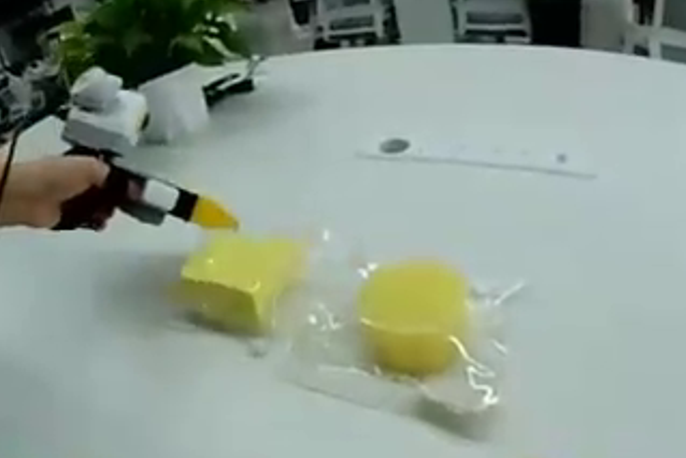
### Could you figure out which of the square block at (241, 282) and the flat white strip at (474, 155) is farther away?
I think the flat white strip.

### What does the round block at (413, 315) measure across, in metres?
Around 0.072 m across.

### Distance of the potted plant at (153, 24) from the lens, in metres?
It's roughly 0.645 m from the lens.

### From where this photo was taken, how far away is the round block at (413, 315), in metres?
0.286 m from the camera.

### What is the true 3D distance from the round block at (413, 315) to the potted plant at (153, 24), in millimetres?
That's roughly 653 mm.

